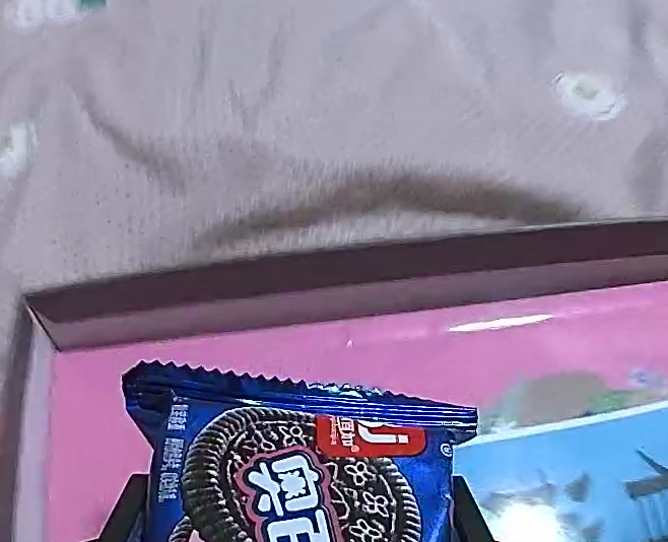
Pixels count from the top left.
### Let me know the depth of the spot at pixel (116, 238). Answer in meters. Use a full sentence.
The spot at pixel (116, 238) has a depth from the camera of 0.220 meters.

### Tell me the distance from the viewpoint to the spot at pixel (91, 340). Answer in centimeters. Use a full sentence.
The spot at pixel (91, 340) lies at roughly 18.9 centimeters from the camera.

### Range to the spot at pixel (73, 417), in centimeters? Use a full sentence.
From the viewpoint of this photo, the spot at pixel (73, 417) is 17.8 centimeters away.

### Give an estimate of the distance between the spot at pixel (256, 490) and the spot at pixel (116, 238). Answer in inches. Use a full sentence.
In the real scene, the spot at pixel (256, 490) and the spot at pixel (116, 238) are separated by 5.8 inches, point to point.

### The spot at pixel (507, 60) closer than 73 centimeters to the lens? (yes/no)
Yes

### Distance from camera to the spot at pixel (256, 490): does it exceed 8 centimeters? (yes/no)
Yes

